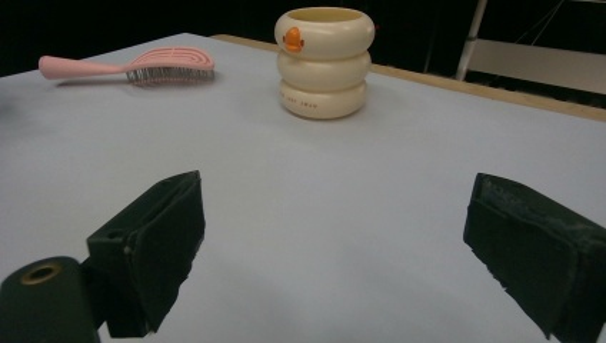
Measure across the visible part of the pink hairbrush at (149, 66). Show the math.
Actual span ≈ 22.5 cm
Edges: (40, 72), (213, 63)
Apparent span = √((213 − 40)² + (72 − 63)²) = 173 px
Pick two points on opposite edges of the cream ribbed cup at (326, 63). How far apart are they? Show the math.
Actual span ≈ 9.6 cm
Edges: (277, 63), (370, 63)
Apparent span = 370 − 277 = 93 px
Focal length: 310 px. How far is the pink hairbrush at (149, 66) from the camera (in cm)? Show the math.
Depth = focal length × actual span / apparent span = 310 × 22.5 / 173 = 40.3 cm
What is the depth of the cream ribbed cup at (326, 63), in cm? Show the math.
Depth = focal length × actual span / apparent span = 310 × 9.6 / 93 = 32.0 cm
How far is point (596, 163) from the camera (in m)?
0.273
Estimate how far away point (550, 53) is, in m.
1.365
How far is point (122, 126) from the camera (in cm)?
33.6
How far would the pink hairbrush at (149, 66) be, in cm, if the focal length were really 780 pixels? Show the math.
Depth = focal length × actual span / apparent span = 780 × 22.5 / 173 = 101.4 cm
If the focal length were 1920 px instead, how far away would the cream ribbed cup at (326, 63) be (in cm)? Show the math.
Depth = focal length × actual span / apparent span = 1920 × 9.6 / 93 = 198.2 cm
